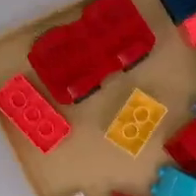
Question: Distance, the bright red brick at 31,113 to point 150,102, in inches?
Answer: 3.8 in

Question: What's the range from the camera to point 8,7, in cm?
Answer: 33.8 cm

